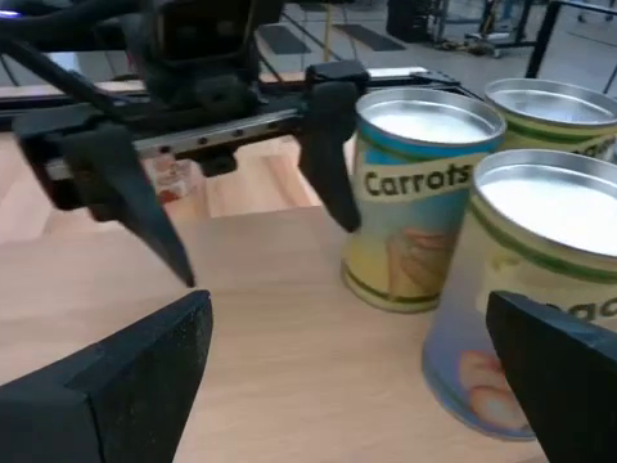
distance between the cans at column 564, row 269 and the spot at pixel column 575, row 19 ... 656 centimeters
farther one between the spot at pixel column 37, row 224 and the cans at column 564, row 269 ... the spot at pixel column 37, row 224
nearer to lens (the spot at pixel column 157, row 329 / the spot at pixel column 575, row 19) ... the spot at pixel column 157, row 329
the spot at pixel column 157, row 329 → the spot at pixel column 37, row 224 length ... 35 centimeters
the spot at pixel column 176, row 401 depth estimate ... 8 centimeters
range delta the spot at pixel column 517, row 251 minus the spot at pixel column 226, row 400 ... -7 centimeters
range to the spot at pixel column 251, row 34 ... 21 centimeters
